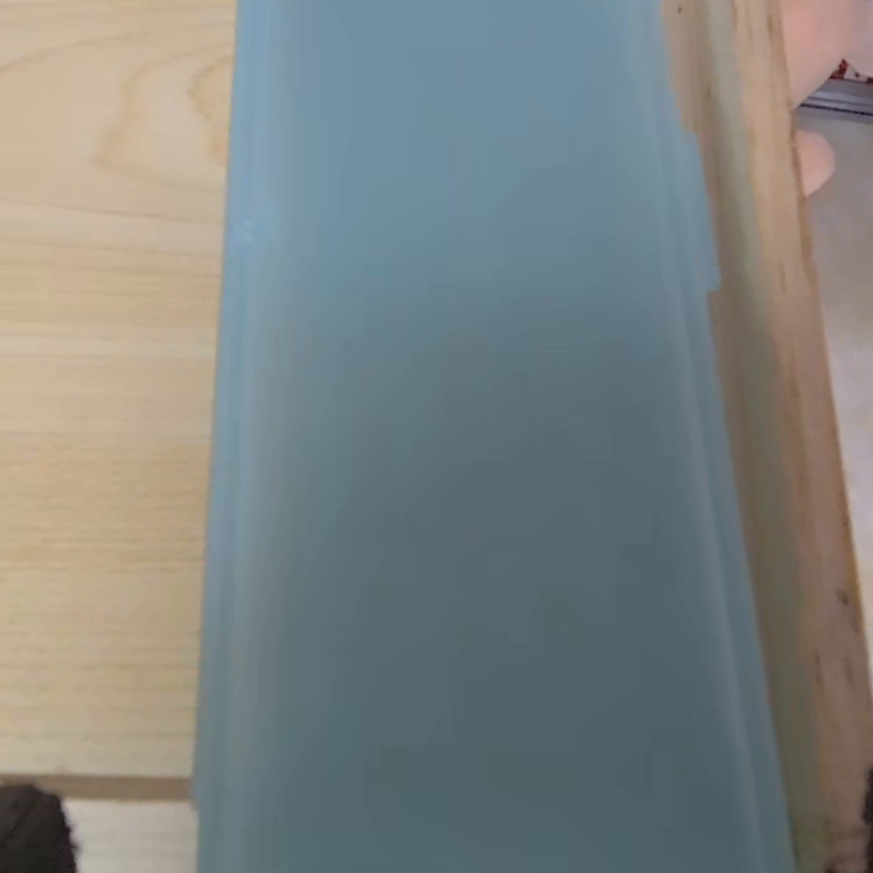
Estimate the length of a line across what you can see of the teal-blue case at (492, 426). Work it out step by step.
Real span ≈ 7.8 cm
Edges: (214, 426), (725, 426)
Apparent span = 725 - 214 = 511 px
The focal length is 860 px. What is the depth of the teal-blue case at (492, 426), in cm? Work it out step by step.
Depth = focal length * real span / apparent span = 860 * 7.8 / 511 = 13.1 cm
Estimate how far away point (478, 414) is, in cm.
13.2
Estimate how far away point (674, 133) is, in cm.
15.1
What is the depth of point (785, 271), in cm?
13.6
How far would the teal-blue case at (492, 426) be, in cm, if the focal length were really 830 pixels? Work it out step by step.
Depth = focal length * real span / apparent span = 830 * 7.8 / 511 = 12.7 cm
